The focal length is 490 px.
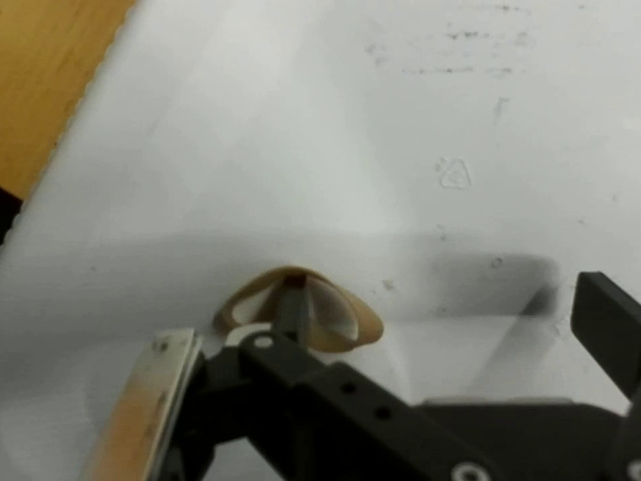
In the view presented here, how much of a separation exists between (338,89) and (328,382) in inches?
3.46

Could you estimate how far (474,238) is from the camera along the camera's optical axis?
15.5cm

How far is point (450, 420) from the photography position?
0.088 m

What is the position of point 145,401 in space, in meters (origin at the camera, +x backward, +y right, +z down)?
(-0.099, -0.034, 0.032)

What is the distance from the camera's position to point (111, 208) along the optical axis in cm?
15.2

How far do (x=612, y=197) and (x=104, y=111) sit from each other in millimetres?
156

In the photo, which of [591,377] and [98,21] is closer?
[591,377]

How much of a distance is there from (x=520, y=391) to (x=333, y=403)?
0.370 ft

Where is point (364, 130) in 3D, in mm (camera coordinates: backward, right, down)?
(-147, 13, -33)

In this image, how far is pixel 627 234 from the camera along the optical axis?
0.505ft

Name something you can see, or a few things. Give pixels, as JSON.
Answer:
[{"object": "band", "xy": [368, 326]}]

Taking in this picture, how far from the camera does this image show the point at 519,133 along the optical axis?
14.6 cm

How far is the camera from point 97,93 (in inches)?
5.60

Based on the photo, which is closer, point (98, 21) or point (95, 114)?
point (95, 114)

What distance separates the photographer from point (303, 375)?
98 millimetres

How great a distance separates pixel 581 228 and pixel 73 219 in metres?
0.158

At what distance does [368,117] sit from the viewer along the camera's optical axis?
14.6cm
